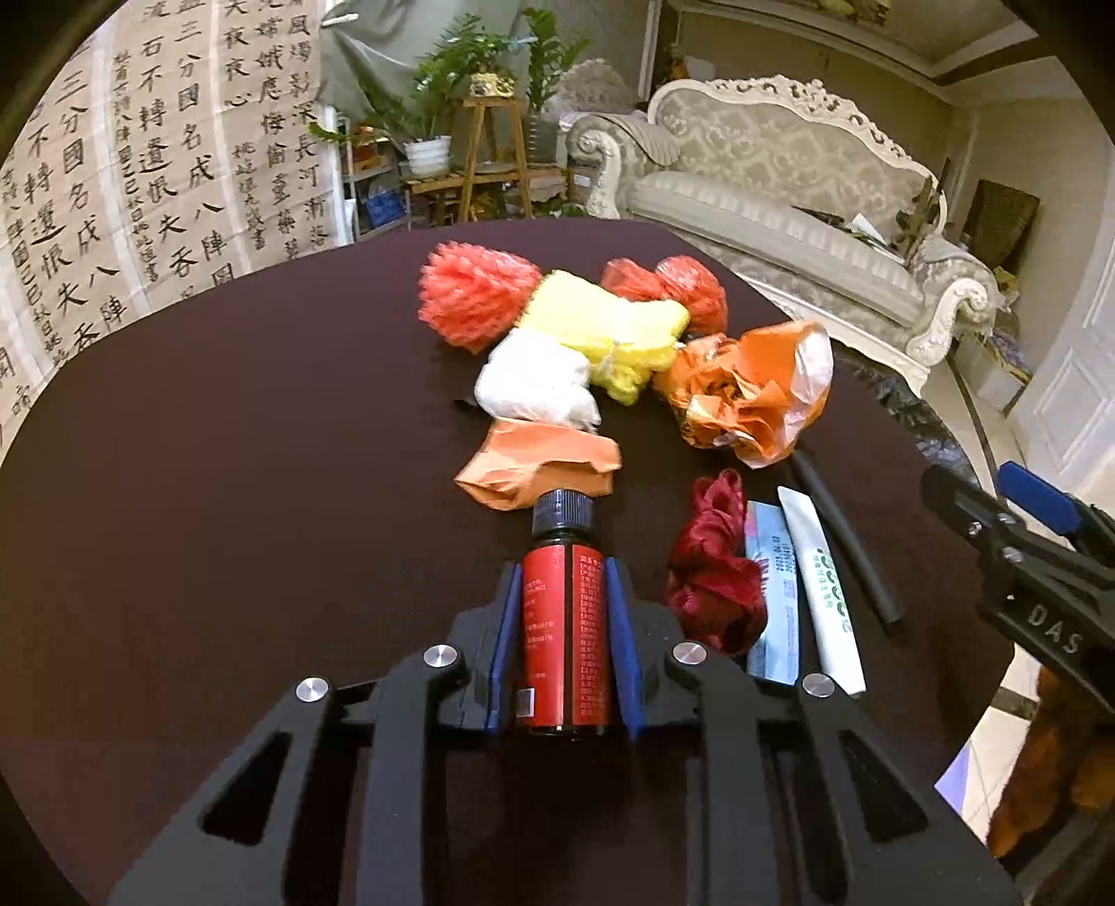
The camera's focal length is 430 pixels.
Of the black cap at pixel [564, 511] and the dark table at pixel [244, 454], the one nearer the lens is the black cap.
Relative to the camera, the yellow wad at pixel [607, 325] sits at a depth of 17 cm.
Between the red ribbon at pixel [715, 572] and the white wad at pixel [537, 380], the object deeper in the scene is the white wad.
The camera is separated from the orange plastic bag at pixel [757, 394] by 14 cm.
Seen from the camera, the black tube at pixel [847, 541] lies at a depth of 15 cm.
